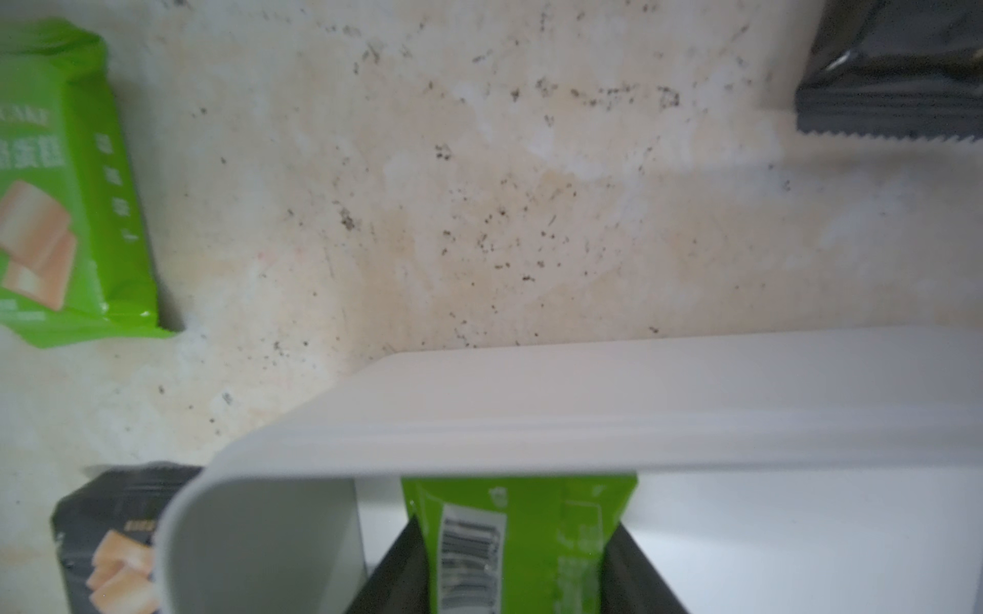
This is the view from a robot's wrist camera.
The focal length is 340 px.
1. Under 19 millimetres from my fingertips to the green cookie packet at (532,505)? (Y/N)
N.
